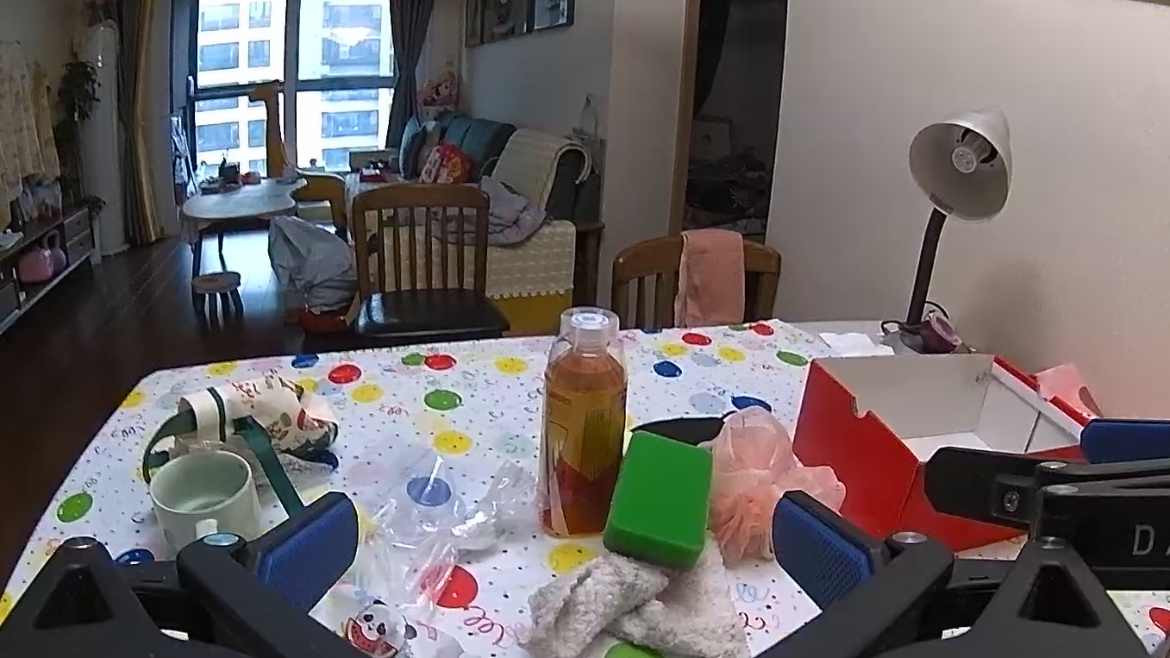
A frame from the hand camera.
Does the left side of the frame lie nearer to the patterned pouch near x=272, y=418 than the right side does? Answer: yes
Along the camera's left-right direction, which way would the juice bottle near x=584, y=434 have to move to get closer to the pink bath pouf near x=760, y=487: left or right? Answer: right
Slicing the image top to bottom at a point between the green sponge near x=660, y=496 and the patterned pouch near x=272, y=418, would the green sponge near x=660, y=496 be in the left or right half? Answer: right
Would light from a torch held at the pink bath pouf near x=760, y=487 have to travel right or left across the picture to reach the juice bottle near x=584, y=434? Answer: left
